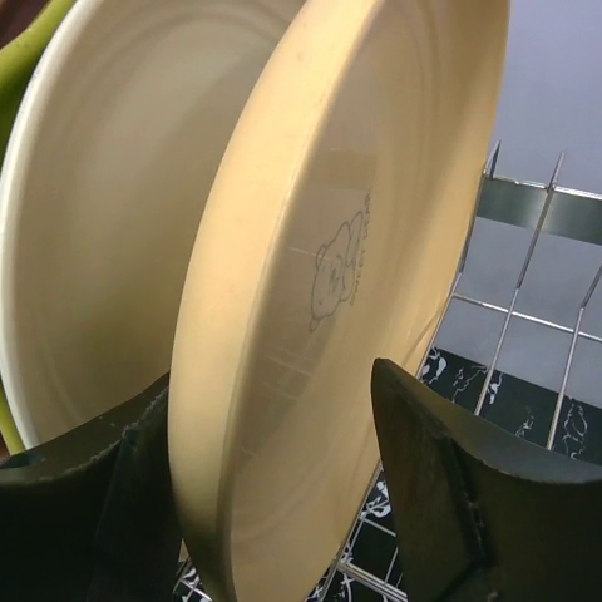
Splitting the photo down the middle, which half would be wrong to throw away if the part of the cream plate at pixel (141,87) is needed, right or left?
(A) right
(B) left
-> B
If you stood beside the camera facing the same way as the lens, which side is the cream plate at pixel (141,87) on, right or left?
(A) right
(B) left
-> B
